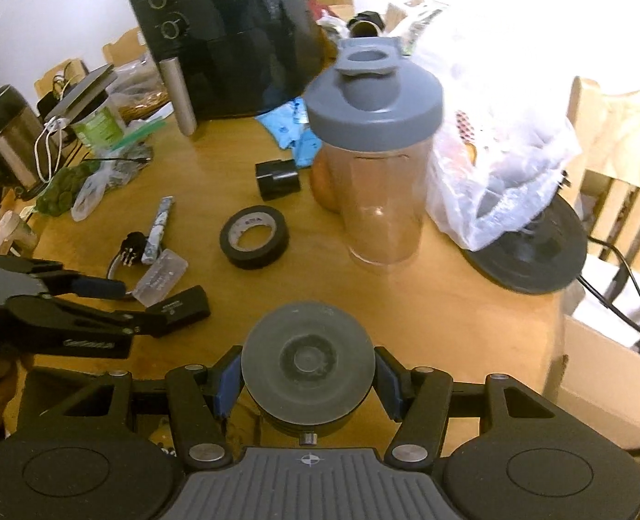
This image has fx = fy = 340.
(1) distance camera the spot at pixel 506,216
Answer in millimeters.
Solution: 251 mm
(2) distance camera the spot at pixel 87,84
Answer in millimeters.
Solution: 467 mm
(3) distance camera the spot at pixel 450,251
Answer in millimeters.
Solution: 322 mm
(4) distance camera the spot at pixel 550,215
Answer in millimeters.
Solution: 300 mm
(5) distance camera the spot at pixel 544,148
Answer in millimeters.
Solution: 257 mm
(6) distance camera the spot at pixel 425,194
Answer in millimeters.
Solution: 254 mm
